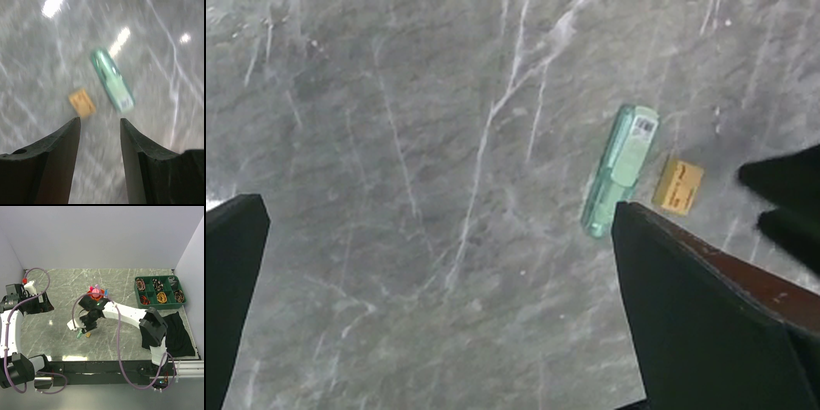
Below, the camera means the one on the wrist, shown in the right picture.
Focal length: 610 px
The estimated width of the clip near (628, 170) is 2.6 cm.
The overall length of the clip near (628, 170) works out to 8.6 cm.
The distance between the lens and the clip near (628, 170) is 37.1 cm.
